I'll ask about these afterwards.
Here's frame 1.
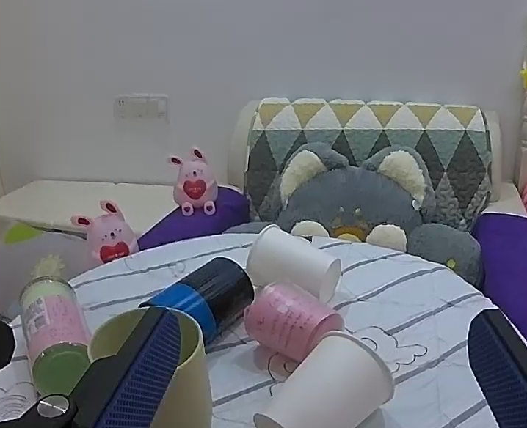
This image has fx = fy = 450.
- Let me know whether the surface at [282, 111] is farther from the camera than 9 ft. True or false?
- false
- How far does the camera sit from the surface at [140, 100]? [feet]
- 5.0 ft
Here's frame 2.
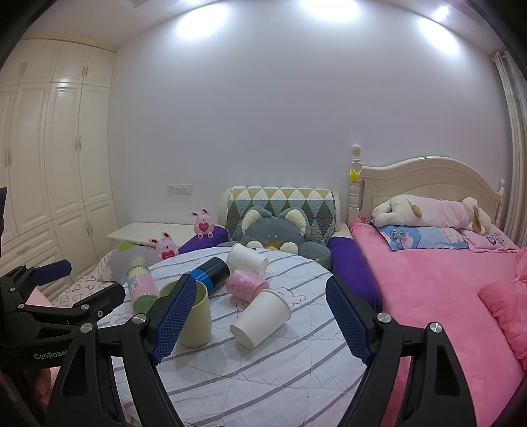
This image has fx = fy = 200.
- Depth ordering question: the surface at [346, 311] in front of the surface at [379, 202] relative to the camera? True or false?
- true
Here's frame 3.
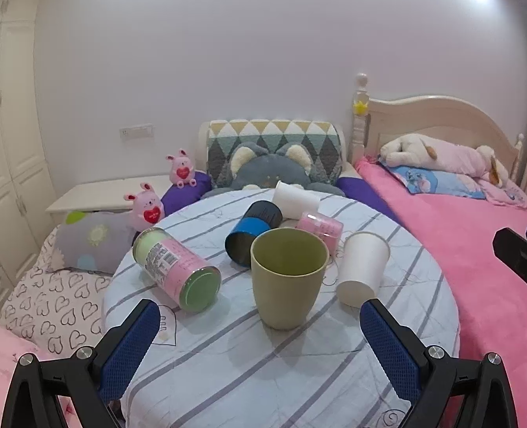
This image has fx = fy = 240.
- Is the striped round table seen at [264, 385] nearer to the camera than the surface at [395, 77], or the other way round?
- the striped round table seen at [264, 385]
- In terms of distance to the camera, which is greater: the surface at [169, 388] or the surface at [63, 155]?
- the surface at [63, 155]
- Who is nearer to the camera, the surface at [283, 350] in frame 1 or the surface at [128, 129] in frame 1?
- the surface at [283, 350] in frame 1
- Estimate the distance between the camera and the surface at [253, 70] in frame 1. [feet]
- 4.4 ft
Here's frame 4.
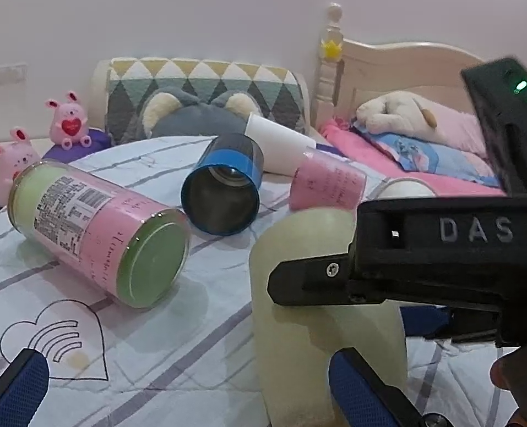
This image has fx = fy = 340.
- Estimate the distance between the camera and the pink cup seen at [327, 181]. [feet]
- 1.0 ft
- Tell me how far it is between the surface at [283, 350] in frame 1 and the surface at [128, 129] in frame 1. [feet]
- 4.6 ft
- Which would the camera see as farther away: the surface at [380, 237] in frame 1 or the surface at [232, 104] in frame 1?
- the surface at [232, 104] in frame 1
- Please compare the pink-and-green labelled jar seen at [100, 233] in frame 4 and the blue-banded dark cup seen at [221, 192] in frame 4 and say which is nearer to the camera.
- the pink-and-green labelled jar
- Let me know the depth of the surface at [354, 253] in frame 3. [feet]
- 1.0 ft
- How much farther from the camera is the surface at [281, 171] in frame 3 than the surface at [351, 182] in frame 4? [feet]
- 2.3 ft
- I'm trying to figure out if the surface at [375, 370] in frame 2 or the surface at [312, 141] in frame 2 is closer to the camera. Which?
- the surface at [375, 370] in frame 2
